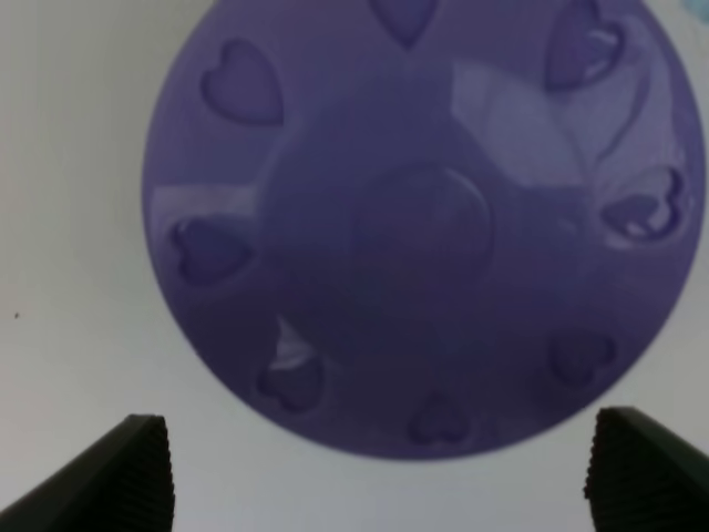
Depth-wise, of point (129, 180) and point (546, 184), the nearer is point (546, 184).
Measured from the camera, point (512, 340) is 9.9cm away.
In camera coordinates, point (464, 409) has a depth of 10.4cm.
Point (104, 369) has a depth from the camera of 16.8cm.
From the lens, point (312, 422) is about 10.5cm away.
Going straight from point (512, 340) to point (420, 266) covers 1.8cm.
